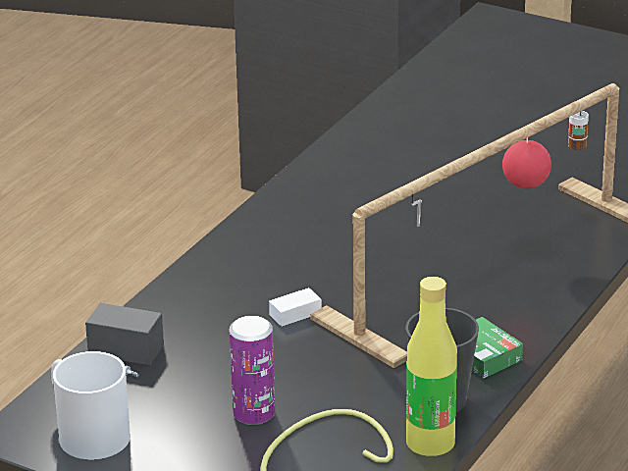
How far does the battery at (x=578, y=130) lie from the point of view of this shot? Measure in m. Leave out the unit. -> 3.0
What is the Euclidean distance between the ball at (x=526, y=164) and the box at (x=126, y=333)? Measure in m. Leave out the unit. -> 0.6
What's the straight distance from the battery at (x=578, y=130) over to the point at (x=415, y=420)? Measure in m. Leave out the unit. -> 0.6
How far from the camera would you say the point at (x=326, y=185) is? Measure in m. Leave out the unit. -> 3.2
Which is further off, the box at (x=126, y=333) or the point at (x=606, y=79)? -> point at (x=606, y=79)
